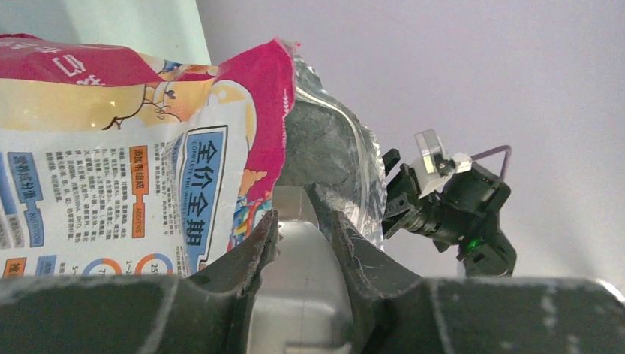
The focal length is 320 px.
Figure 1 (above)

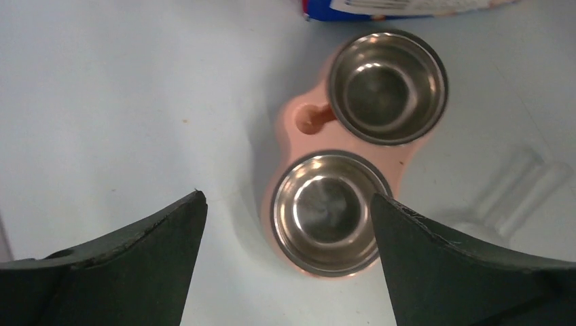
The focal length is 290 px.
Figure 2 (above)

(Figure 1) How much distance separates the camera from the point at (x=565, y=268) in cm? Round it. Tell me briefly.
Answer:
About 80 centimetres.
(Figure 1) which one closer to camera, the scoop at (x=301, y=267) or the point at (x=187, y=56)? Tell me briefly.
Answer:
The scoop at (x=301, y=267) is in front.
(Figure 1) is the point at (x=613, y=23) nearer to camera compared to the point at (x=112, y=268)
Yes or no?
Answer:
no
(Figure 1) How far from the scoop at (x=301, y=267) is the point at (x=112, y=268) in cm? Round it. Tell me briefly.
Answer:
Approximately 19 centimetres.
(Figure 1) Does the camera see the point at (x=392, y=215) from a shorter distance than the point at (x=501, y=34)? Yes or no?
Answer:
yes
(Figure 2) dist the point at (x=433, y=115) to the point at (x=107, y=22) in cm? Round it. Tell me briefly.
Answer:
Estimated: 43 centimetres.
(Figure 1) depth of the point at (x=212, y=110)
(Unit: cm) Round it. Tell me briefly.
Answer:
It's about 20 centimetres away.
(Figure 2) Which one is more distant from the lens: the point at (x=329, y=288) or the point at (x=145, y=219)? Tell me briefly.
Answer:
The point at (x=329, y=288) sits farther back.
